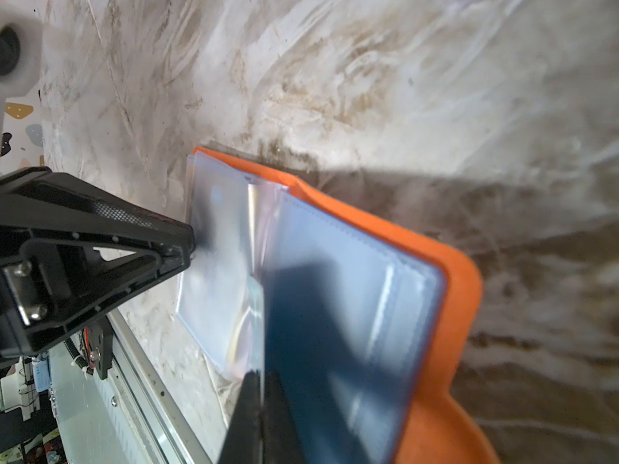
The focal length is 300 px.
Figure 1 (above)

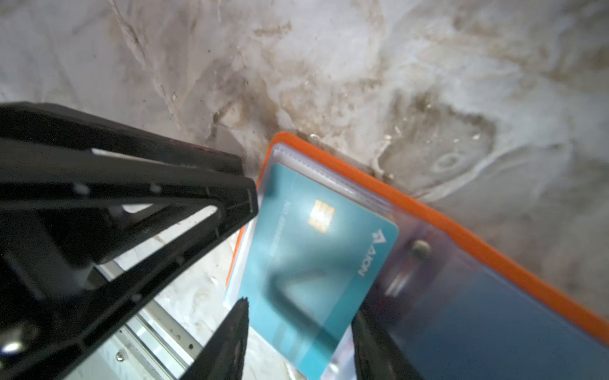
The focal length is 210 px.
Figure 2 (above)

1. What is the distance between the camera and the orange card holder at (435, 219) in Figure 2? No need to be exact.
8 centimeters.
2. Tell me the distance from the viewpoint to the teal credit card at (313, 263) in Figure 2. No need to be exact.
9 centimeters.
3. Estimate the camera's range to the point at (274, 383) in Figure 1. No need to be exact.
9 centimeters.
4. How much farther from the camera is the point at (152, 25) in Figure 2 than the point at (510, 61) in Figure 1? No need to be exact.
4 centimeters.
